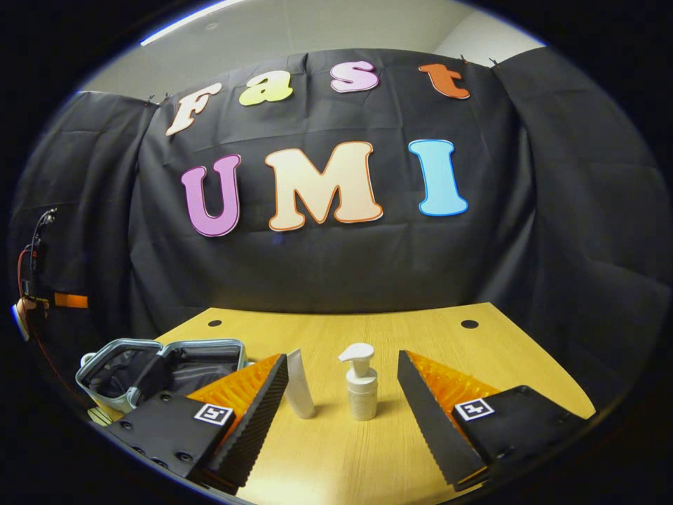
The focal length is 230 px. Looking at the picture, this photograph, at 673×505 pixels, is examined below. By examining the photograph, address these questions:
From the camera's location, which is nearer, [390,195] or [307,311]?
[390,195]

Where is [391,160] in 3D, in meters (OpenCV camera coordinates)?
(0.180, -0.348, 0.669)

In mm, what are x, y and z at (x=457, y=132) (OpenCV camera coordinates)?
(432, -499, 614)

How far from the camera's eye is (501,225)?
63.5 centimetres

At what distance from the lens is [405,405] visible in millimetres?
309

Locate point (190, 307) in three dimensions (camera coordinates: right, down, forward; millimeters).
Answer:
(-672, 277, 837)

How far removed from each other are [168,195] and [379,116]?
3.056 feet

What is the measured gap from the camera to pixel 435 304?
28.22 inches

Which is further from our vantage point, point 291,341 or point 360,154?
point 360,154

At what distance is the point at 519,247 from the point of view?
0.627 m

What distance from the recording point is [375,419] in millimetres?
286

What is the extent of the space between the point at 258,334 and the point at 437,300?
62.4 centimetres

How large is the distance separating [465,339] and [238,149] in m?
1.034

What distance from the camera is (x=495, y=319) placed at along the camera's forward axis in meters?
0.543

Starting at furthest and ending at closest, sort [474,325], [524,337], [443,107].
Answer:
[443,107]
[474,325]
[524,337]

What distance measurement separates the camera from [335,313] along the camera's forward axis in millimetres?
772

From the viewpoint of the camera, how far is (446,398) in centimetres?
7.6

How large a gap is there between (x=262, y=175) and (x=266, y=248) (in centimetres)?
29.1

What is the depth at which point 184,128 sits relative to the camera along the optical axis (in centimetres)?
69.8

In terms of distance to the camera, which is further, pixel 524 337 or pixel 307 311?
pixel 307 311

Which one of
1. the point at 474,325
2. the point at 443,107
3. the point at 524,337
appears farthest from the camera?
the point at 443,107

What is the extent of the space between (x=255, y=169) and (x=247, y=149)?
0.111 m

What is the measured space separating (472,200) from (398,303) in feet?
1.571
